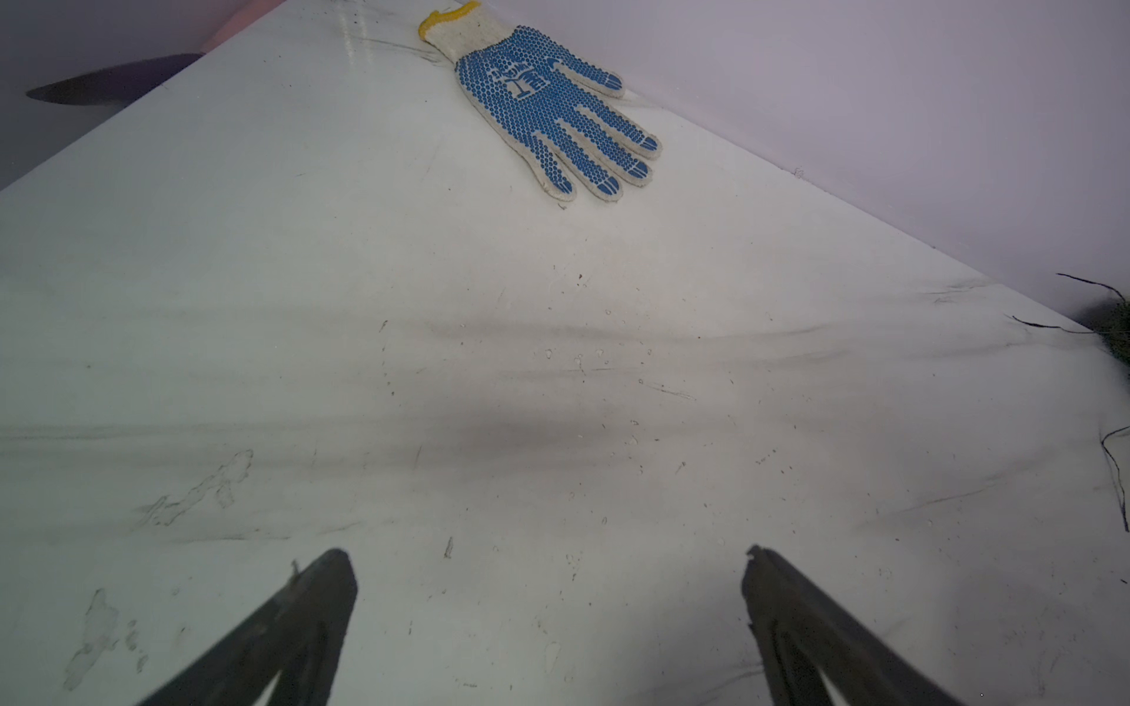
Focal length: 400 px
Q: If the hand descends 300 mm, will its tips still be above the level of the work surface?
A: No
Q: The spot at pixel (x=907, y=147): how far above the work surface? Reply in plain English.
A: Measured up from the work surface, the spot at pixel (x=907, y=147) is at 50 mm.
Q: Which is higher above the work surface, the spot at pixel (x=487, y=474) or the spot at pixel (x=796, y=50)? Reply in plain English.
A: The one that's higher is the spot at pixel (x=796, y=50).
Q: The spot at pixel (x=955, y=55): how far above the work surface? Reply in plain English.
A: Relative to the work surface, the height of the spot at pixel (x=955, y=55) is 114 mm.
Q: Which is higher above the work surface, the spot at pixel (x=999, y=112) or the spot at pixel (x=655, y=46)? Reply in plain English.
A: The one that's higher is the spot at pixel (x=999, y=112).
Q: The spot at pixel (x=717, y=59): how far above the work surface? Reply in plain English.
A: Relative to the work surface, the height of the spot at pixel (x=717, y=59) is 42 mm.
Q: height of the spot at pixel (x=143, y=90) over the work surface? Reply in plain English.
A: Relative to the work surface, the height of the spot at pixel (x=143, y=90) is 0 mm.
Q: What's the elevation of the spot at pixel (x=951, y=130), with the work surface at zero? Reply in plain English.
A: The spot at pixel (x=951, y=130) is 75 mm above the work surface.
